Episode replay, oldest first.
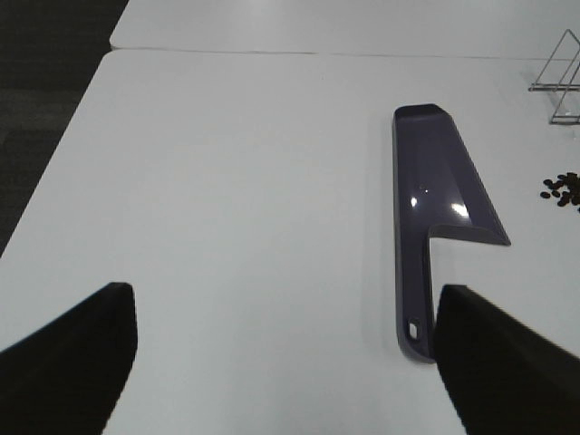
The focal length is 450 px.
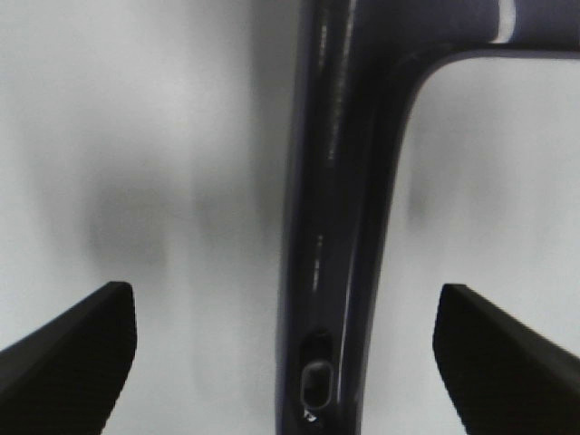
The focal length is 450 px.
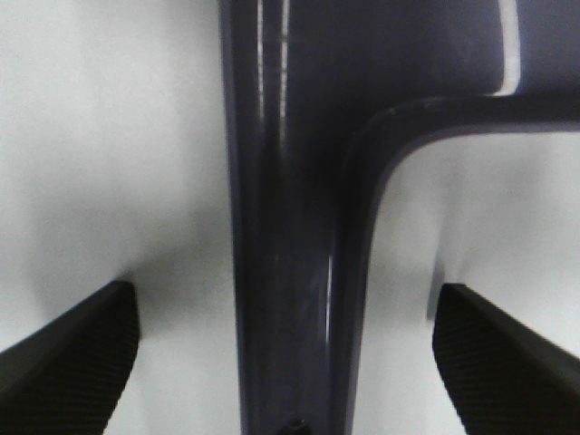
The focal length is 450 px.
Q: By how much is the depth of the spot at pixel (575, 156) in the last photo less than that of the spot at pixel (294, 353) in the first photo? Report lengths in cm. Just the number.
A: 23.5
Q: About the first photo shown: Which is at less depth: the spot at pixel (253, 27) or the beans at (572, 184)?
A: beans at (572, 184)
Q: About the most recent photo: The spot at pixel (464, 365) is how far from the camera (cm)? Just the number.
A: 10.5
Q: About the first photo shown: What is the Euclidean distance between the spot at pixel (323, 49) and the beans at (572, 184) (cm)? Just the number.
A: 33.1
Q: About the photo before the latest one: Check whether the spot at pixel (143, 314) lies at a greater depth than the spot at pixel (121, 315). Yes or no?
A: Yes
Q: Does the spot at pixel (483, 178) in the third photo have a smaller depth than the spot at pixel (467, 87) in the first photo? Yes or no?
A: Yes
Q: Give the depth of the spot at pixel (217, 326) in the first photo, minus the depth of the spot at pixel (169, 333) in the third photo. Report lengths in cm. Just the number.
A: 23.2
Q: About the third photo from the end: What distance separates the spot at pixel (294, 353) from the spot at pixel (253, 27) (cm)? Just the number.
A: 44.9
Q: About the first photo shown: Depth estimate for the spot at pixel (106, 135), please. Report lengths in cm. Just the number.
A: 48.6
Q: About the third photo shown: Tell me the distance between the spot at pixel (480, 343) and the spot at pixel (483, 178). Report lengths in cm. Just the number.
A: 4.5
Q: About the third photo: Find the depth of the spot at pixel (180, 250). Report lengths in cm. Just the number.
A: 12.4
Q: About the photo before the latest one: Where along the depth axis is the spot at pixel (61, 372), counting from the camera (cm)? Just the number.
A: 8.2
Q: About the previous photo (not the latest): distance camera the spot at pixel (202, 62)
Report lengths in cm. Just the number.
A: 14.0
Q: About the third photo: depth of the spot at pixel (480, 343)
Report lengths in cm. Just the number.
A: 9.8
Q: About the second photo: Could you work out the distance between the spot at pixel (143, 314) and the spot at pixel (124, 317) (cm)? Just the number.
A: 6.4
